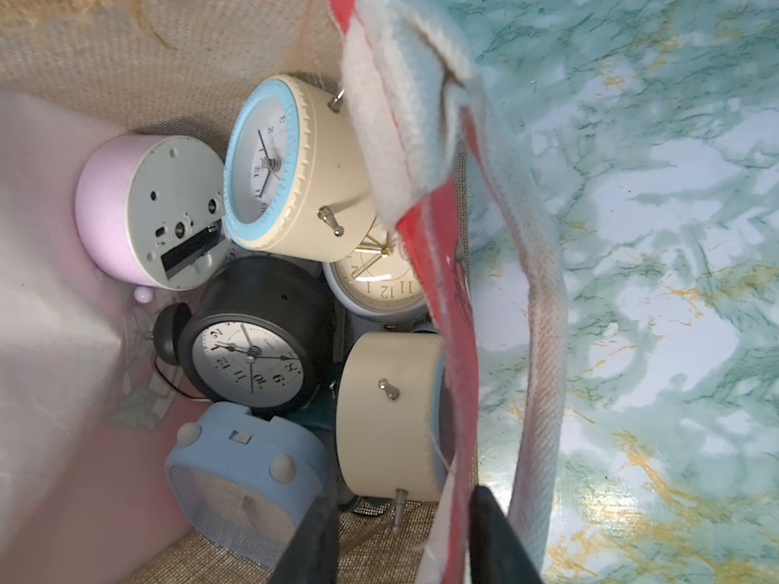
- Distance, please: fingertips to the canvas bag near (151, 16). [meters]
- Distance is 0.155 m.
